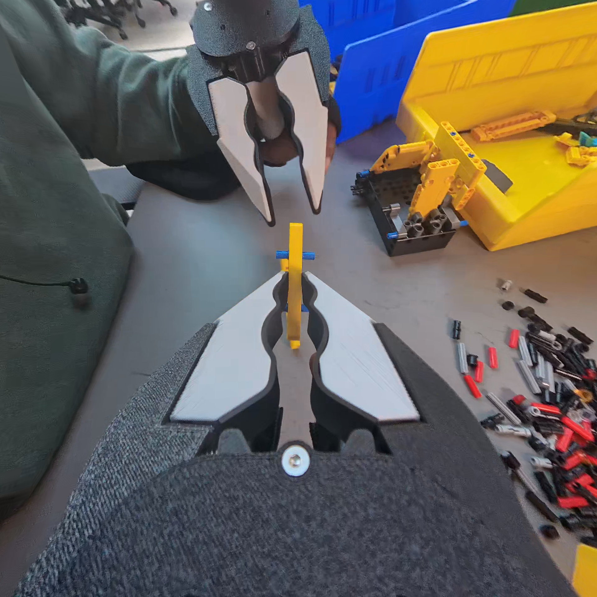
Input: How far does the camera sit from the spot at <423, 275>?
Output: Roughly 0.238m.
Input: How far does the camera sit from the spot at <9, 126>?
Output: Roughly 0.187m.
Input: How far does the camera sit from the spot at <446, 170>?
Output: Roughly 0.189m.
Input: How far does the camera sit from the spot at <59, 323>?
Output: Roughly 0.193m.
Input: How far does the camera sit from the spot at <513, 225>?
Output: Roughly 0.197m.
